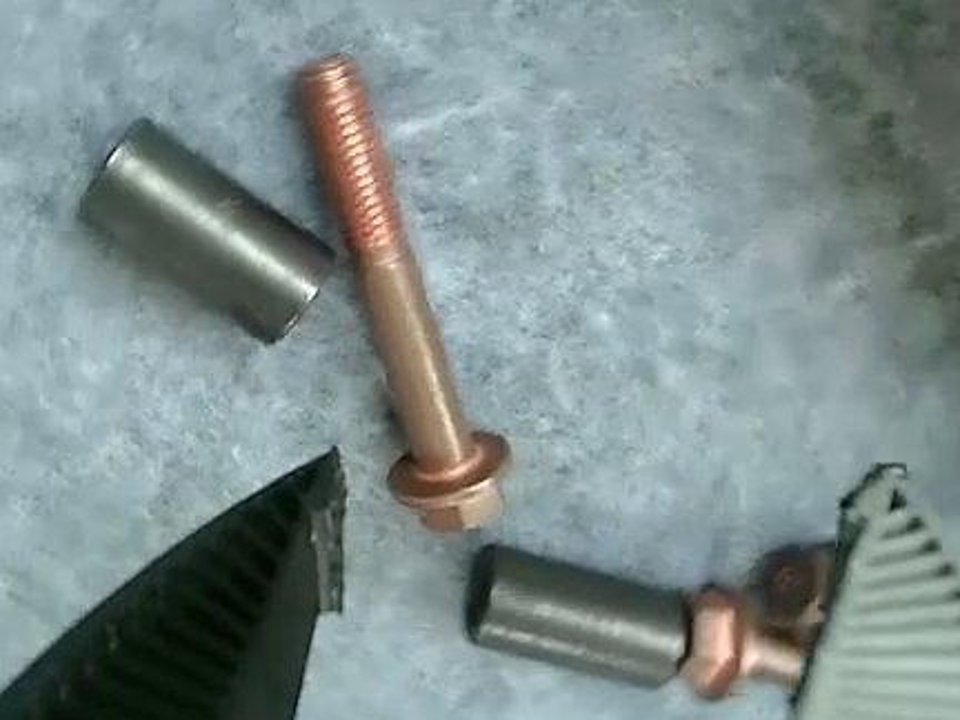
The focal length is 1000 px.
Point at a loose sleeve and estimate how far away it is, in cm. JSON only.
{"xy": [201, 230], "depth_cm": 13.9}
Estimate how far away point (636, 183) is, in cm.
15.1
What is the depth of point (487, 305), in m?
0.159
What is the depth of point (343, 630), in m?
0.186
